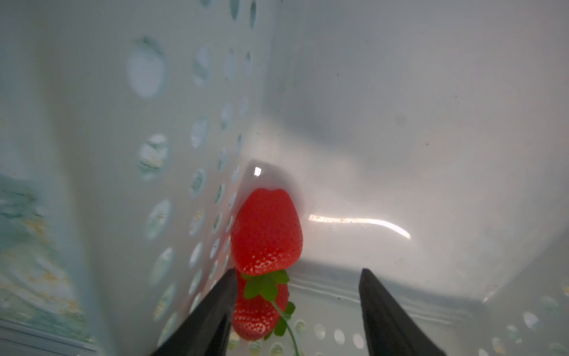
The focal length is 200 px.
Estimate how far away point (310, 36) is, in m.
0.090
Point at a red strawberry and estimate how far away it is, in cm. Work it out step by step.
Pixel: (267, 233)
Edge pixels: (231, 237), (299, 223)
Size in pixels = sqrt((299 - 231)**2 + (237 - 223)**2) = 69 px
Physical size ~ 3.9 cm
Distance = focal length * physical size / size in pixels = 200 * 3.9 / 69 = 11.3 cm
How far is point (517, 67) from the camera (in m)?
0.092
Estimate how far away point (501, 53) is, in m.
0.090
